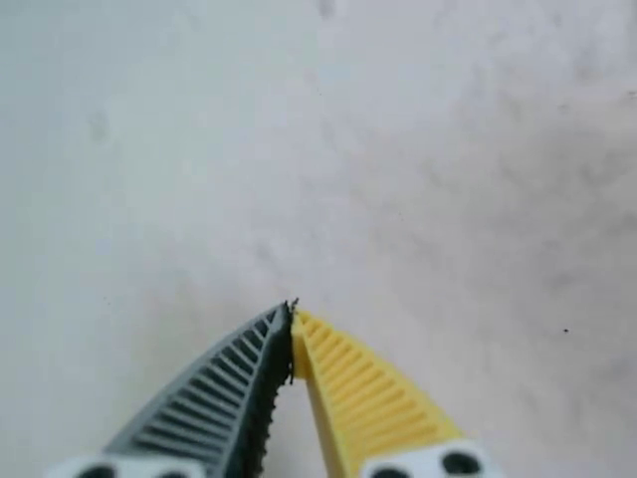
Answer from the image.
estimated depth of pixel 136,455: 8 centimetres
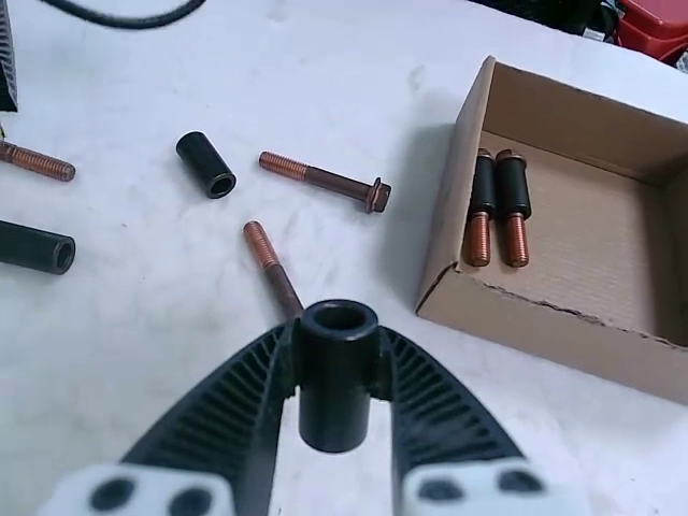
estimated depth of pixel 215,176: 24 centimetres
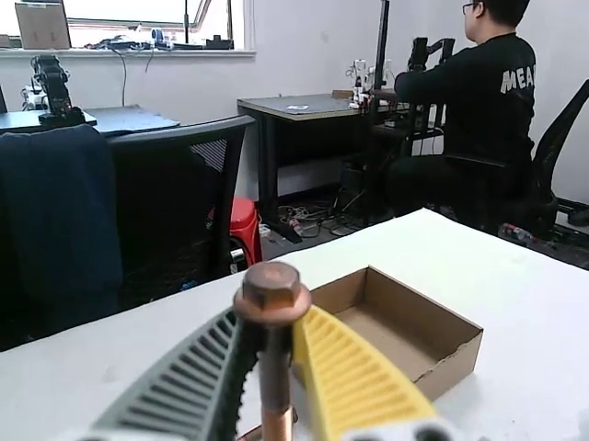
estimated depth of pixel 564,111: 155 centimetres
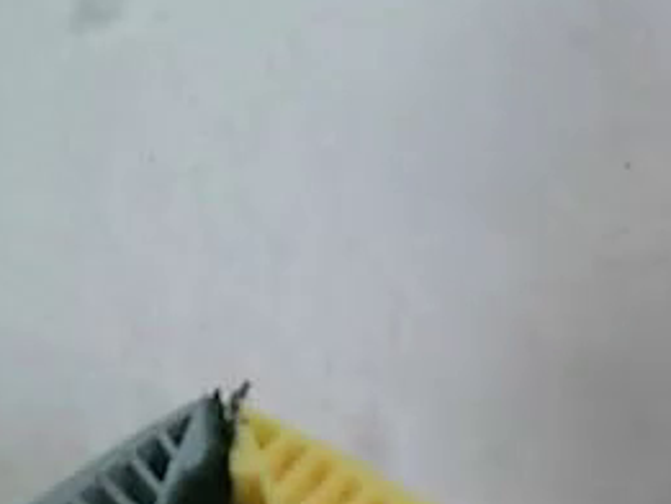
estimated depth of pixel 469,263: 24 centimetres
